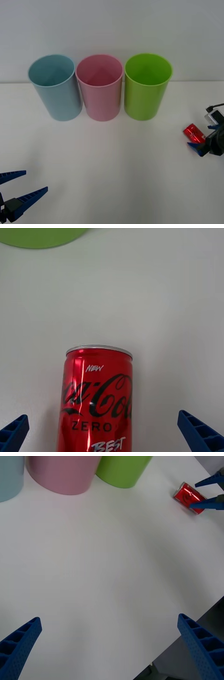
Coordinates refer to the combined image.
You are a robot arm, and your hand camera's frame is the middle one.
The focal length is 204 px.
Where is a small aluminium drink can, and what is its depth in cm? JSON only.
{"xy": [95, 435], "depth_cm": 12.1}
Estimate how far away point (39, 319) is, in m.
0.188
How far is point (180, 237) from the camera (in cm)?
23.4
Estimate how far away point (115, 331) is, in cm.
19.3
